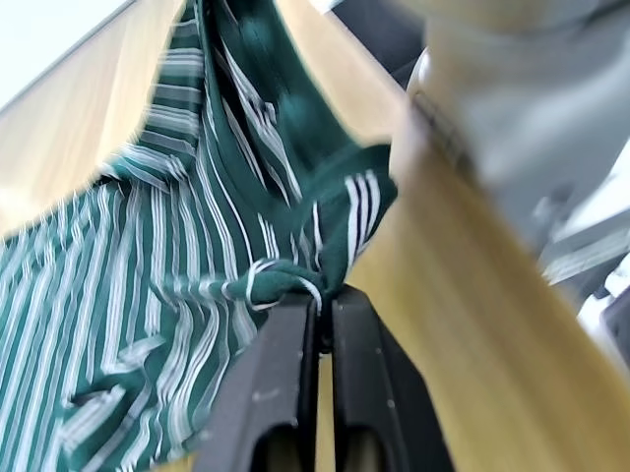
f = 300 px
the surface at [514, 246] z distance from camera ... 14cm
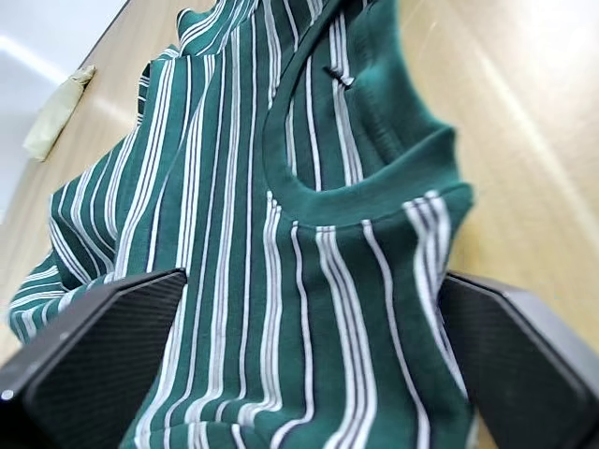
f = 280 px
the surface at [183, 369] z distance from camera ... 14cm
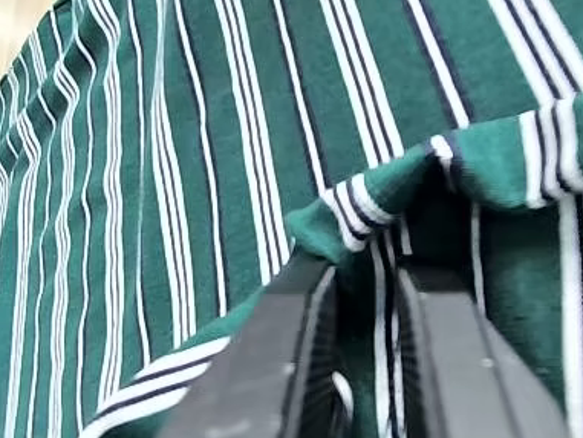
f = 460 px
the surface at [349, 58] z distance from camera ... 11cm
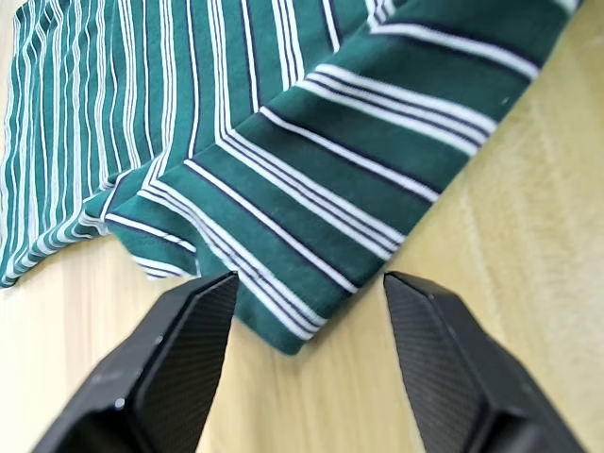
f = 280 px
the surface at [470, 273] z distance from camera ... 9cm
